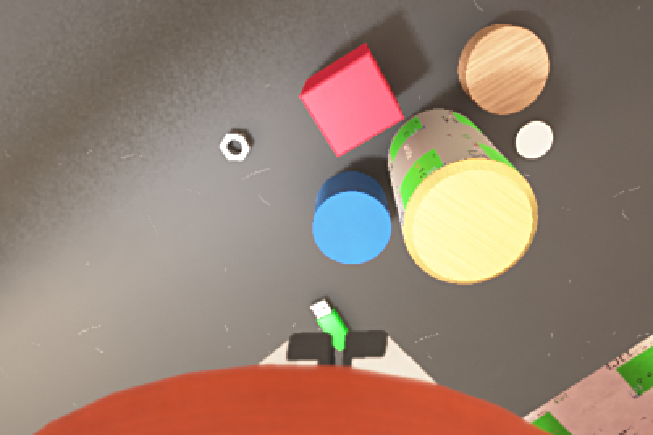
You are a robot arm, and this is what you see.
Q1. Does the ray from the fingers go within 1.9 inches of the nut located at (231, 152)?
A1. no

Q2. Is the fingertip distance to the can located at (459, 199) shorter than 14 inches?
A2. yes

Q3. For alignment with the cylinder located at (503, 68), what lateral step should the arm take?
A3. 0.086 meters right

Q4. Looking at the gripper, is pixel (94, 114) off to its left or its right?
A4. left

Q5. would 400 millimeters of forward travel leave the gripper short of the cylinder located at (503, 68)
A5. no

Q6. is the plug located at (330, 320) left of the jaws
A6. yes

